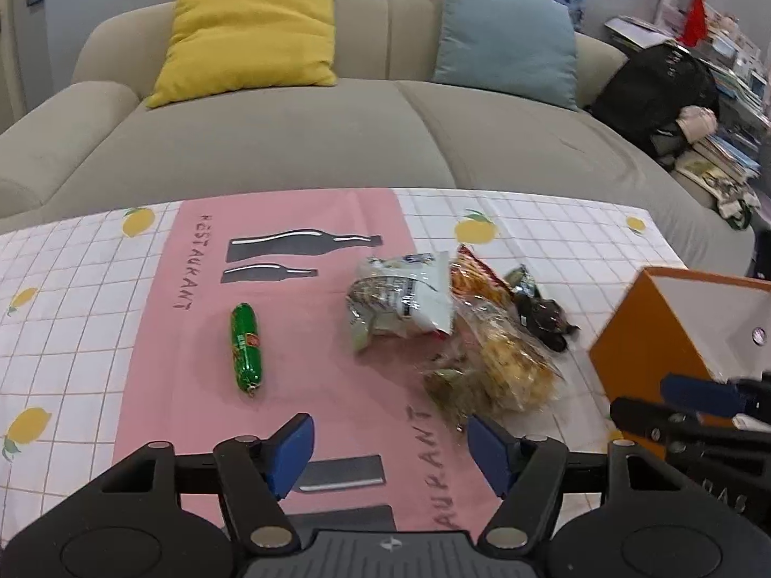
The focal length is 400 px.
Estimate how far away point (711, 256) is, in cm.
81.0
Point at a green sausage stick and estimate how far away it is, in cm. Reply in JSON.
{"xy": [247, 348], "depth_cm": 31.6}
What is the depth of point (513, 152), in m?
0.694
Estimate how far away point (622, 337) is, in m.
0.324
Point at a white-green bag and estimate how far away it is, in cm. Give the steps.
Pixel: (402, 300)
Endpoints: (347, 306), (452, 295)
Apparent span = √((452 - 347)² + (306 - 295)²) = 106 px
True span ≈ 8.6 cm
Depth = focal length × true span / apparent span = 400 × 8.6 / 106 = 32.5 cm
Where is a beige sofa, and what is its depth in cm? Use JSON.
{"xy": [335, 128], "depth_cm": 66.1}
